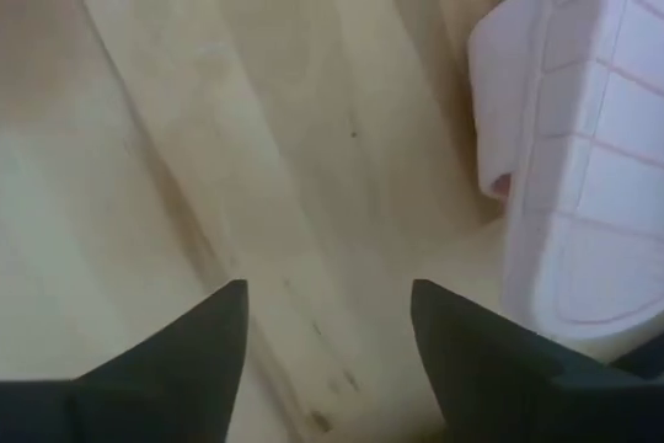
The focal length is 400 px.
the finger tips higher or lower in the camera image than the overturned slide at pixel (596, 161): lower
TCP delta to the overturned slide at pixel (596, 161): 0.091 m right / 0.029 m up / 0.037 m forward
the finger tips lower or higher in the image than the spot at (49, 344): higher
